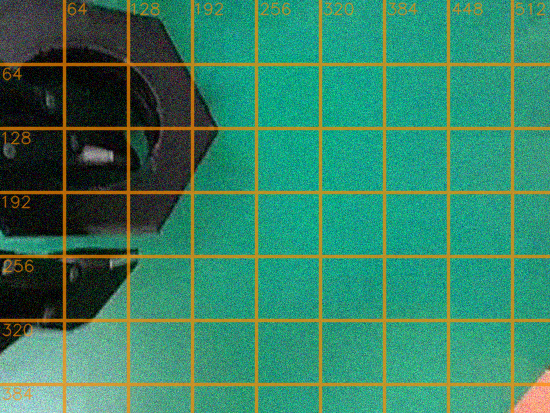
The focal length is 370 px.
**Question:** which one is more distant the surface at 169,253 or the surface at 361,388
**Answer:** the surface at 361,388

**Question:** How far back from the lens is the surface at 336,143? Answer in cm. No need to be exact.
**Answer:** around 23 centimetres

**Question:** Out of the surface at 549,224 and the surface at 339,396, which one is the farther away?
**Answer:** the surface at 549,224

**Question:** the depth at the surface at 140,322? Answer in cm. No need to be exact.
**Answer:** around 18 centimetres

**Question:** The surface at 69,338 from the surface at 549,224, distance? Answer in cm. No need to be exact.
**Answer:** around 39 centimetres

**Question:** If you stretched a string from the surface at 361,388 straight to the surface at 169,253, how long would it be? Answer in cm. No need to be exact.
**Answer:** around 15 centimetres

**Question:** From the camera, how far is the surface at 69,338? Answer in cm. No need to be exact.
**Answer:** around 17 centimetres

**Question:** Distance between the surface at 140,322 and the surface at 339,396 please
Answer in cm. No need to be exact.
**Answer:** around 13 centimetres

